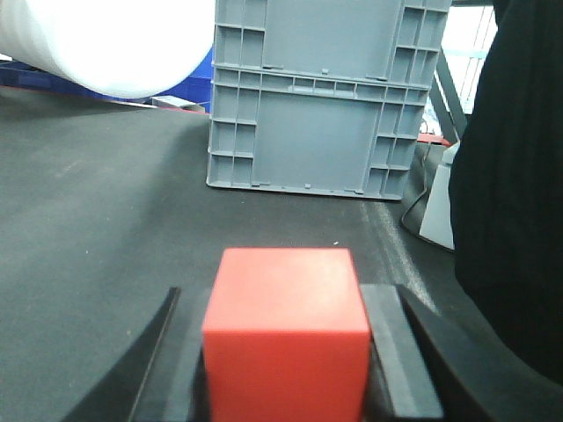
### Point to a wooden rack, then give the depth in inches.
wooden rack not visible

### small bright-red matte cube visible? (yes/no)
yes

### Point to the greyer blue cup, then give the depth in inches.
no greyer blue cup visible

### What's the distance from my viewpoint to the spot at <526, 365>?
18.0 inches

